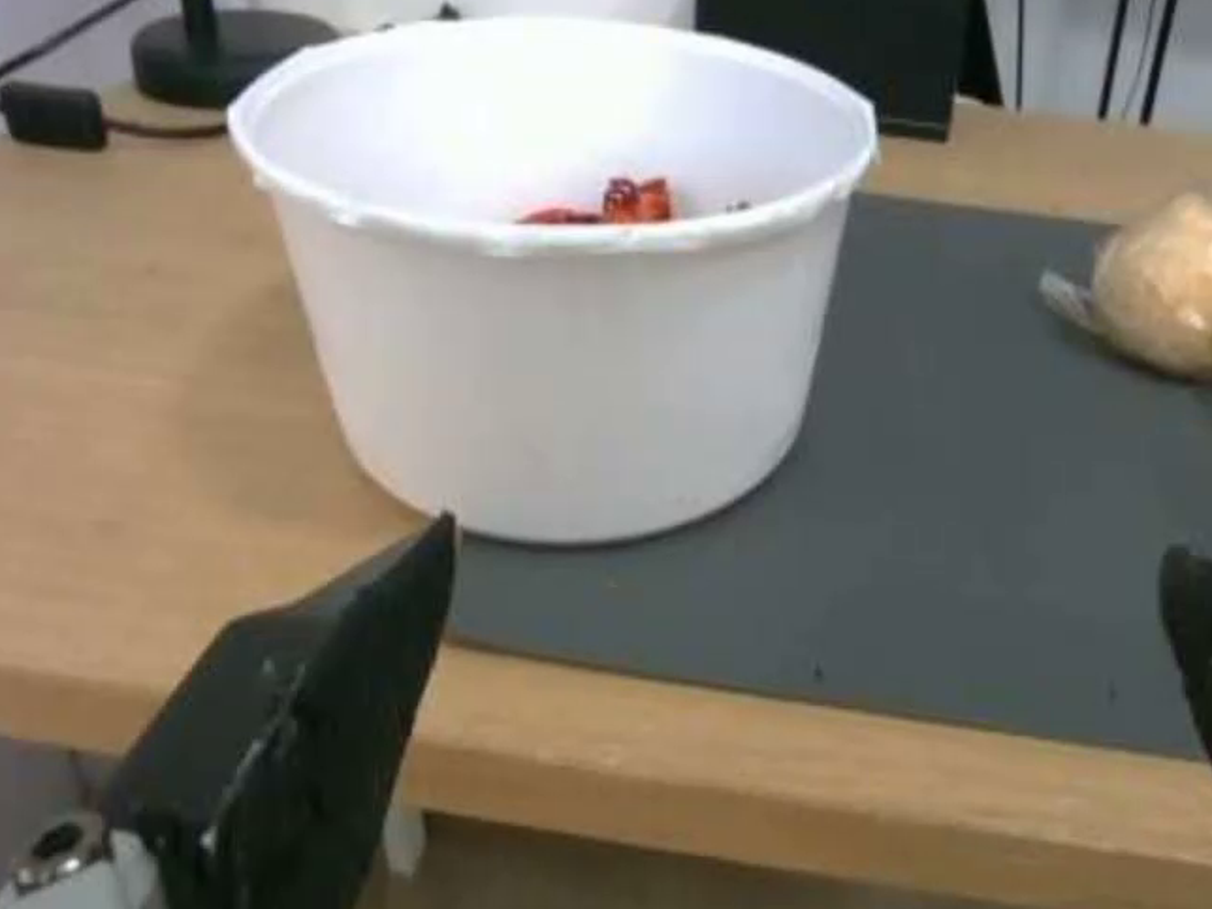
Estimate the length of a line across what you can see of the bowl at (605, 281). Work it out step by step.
Real span ≈ 17.7 cm
Edge pixels: (293, 272), (833, 288)
Apparent span = √((833 - 293)² + (288 - 272)²) = 540 px
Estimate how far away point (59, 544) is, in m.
0.304
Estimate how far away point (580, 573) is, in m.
0.306
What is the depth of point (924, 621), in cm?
30.2
